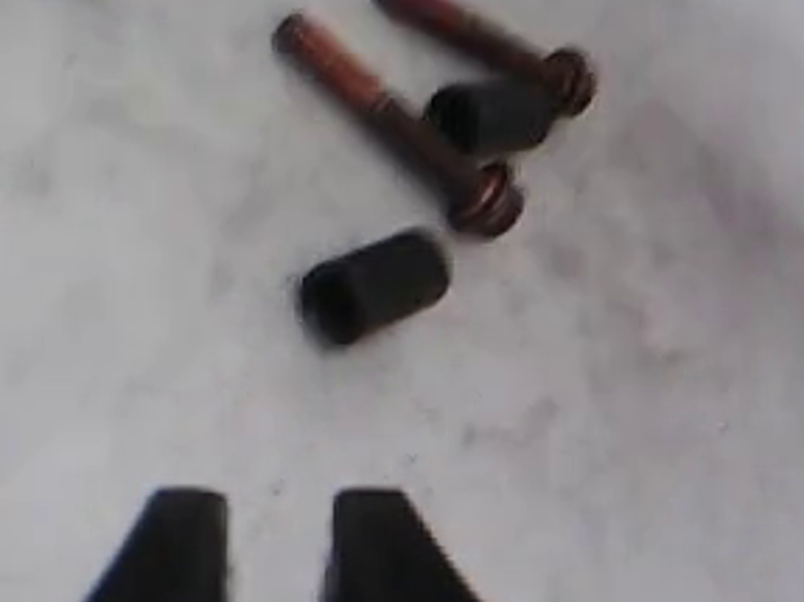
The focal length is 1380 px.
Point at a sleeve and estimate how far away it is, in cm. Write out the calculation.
Pixel: (376, 287)
Edge pixels: (356, 251), (392, 324)
Apparent size = √((392 − 356)² + (324 − 251)²) = 81 px
Actual size ≈ 1.7 cm
Distance = focal length × actual size ÷ apparent size = 1380 × 1.7 ÷ 81 = 29.0 cm
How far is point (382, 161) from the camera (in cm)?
32.2
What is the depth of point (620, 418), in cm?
35.7
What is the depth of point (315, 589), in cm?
26.2
